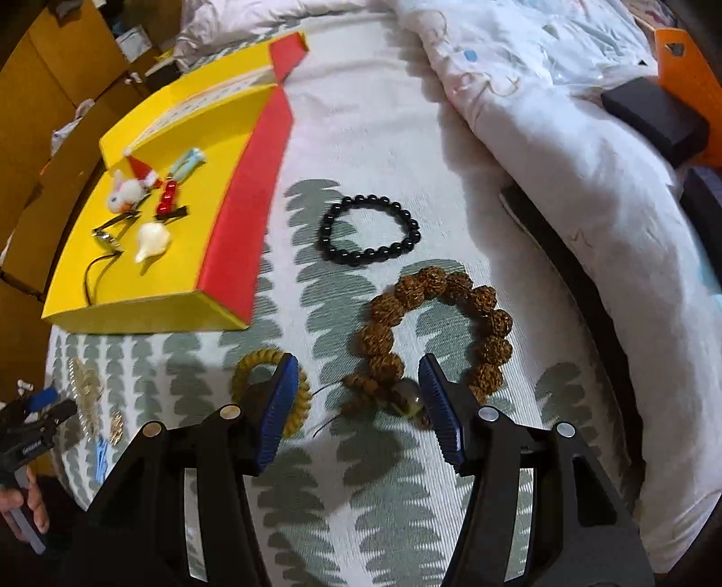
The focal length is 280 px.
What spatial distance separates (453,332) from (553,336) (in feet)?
0.255

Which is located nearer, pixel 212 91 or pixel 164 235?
pixel 164 235

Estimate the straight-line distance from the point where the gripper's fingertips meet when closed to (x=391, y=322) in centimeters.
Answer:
3.9

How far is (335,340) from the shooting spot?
0.552 feet

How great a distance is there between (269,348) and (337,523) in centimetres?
12.2

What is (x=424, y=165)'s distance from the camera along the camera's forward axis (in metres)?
0.223

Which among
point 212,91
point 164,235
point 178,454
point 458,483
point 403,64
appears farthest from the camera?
point 212,91

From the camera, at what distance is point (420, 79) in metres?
0.275

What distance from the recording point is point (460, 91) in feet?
0.690

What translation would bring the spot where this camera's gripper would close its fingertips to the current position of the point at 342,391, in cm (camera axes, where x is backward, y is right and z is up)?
(-2.8, -0.9, -2.3)

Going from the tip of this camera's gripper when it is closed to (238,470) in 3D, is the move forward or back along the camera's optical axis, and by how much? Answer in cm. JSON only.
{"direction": "back", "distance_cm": 7.2}

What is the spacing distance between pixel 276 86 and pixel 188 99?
310 mm

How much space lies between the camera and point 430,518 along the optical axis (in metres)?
0.119

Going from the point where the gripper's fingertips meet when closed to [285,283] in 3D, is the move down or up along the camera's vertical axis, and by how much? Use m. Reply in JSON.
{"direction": "up", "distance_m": 0.041}

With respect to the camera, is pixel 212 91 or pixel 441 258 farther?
pixel 212 91

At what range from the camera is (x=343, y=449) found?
0.144 metres

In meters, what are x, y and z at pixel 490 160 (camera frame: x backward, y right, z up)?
(-0.216, 0.123, 0.119)

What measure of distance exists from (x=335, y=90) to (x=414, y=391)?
34.6 cm

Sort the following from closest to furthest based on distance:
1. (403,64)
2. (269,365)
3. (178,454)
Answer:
(178,454)
(269,365)
(403,64)

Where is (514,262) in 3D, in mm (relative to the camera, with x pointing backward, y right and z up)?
(-183, 117, 21)

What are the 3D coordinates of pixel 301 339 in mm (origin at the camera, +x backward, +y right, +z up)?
(-171, -34, -31)

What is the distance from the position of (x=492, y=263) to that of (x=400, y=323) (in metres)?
0.082

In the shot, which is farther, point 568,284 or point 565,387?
point 568,284

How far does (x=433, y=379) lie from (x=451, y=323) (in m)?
0.078

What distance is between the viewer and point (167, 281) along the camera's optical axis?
0.203 meters

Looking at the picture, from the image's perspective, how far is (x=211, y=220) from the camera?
0.730 feet

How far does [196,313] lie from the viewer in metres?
0.148
